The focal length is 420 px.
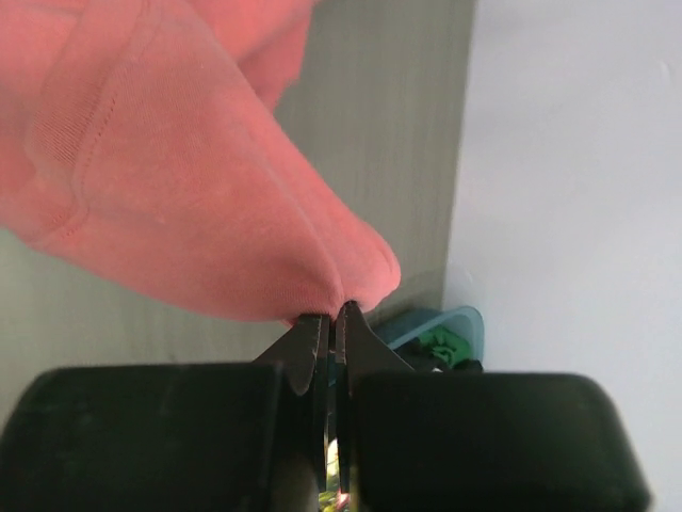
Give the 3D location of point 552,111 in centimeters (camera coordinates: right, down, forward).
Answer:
(24.0, -16.4, 47.3)

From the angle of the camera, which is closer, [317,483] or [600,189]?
[317,483]

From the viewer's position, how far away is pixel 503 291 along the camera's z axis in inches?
22.13

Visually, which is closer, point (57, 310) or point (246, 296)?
point (246, 296)

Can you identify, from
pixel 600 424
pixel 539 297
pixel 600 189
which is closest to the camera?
pixel 600 424

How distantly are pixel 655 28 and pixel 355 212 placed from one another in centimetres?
33.6

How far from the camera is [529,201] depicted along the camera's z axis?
1.682 feet

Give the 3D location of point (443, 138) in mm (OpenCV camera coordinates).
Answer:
(131, -152, 539)

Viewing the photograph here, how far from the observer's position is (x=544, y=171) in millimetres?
493

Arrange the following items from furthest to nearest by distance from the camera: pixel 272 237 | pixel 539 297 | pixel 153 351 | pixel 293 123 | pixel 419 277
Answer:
pixel 419 277 → pixel 539 297 → pixel 293 123 → pixel 153 351 → pixel 272 237

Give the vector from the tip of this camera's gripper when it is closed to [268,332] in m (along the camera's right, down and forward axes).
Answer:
(-0.074, 0.060, 0.278)

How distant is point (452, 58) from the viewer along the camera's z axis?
51.0 centimetres

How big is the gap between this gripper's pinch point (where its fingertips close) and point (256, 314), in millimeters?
28

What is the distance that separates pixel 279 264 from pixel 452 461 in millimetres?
104

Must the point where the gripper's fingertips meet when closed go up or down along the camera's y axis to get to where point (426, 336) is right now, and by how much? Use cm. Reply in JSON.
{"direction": "down", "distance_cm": 8.8}

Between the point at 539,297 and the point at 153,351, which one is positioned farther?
the point at 539,297

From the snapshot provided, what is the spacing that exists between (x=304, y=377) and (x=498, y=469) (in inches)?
1.97

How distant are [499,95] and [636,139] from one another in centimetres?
16.4

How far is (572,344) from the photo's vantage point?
0.504m

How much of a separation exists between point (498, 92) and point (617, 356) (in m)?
0.342

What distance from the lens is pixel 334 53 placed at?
0.393 meters

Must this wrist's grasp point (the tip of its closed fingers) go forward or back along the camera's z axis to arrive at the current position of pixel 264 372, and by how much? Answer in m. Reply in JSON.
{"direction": "back", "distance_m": 0.112}

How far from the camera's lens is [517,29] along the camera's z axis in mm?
486

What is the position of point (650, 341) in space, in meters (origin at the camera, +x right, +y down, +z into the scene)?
(0.328, 0.092, 0.439)

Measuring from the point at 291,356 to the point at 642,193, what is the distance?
46.8cm

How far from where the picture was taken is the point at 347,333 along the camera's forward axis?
105 millimetres

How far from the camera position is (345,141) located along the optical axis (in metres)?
0.430
